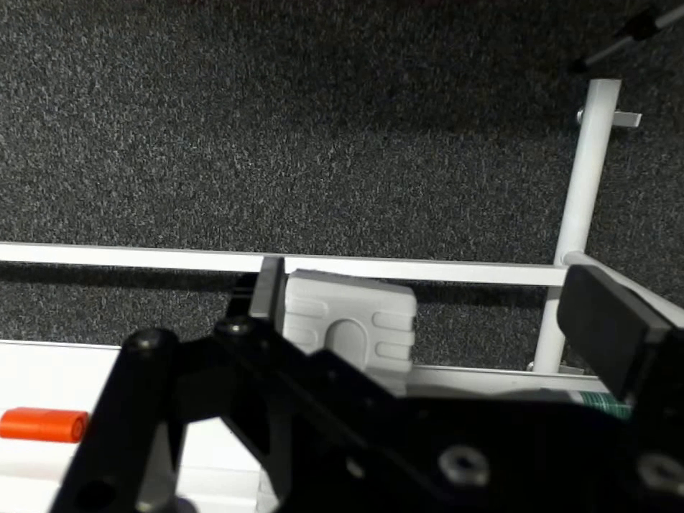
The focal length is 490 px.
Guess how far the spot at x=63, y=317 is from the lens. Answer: I'd say 97.0 centimeters.
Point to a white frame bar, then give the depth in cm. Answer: x=59, y=253, 72.2 centimeters
